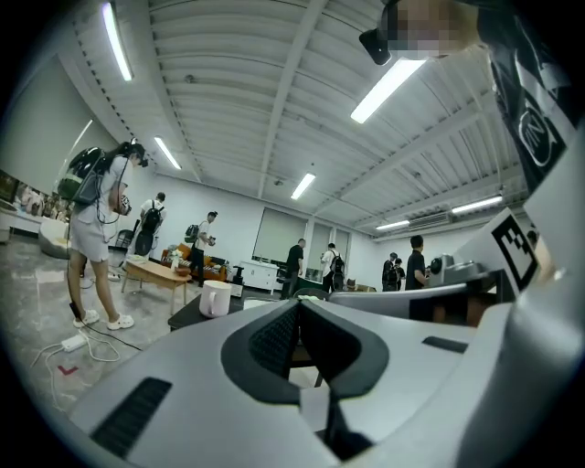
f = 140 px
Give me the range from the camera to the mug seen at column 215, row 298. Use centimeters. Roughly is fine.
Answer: 32 centimeters.
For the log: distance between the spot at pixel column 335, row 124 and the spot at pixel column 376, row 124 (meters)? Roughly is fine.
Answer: 0.56 meters.
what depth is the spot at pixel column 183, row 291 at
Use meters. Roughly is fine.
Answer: 2.01 meters.
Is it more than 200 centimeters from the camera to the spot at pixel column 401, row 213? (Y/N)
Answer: Y.
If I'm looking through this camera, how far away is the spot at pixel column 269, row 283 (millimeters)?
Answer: 3554 millimeters.
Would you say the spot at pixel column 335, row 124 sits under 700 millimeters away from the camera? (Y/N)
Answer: N.
